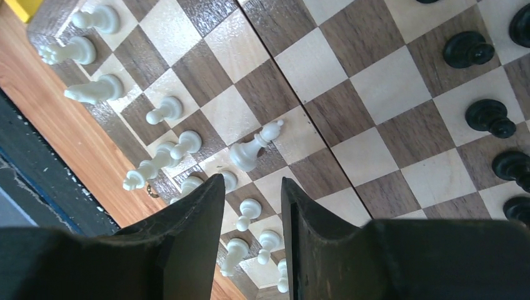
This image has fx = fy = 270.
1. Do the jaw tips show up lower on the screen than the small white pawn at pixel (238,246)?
No.
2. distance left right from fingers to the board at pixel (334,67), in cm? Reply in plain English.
The lateral shift required before the jaws line up with the board at pixel (334,67) is 4.3 cm right.
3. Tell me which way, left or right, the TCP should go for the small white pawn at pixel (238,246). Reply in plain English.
To bring the tool in line with the small white pawn at pixel (238,246), nudge it left.
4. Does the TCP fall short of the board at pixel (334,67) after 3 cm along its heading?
Yes
